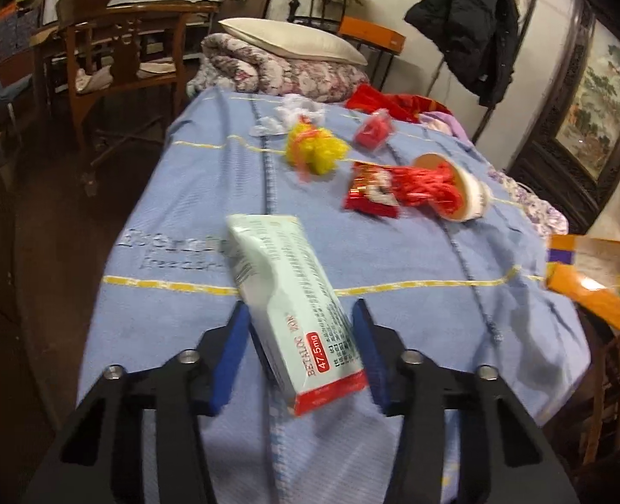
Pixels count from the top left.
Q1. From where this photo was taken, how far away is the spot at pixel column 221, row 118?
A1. Close to 26.8 cm.

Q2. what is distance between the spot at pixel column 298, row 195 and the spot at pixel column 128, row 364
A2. Around 16.9 cm, point to point.

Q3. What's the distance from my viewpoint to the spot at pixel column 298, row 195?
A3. Depth: 20.6 cm.

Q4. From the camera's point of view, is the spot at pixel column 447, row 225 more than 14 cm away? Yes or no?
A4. yes

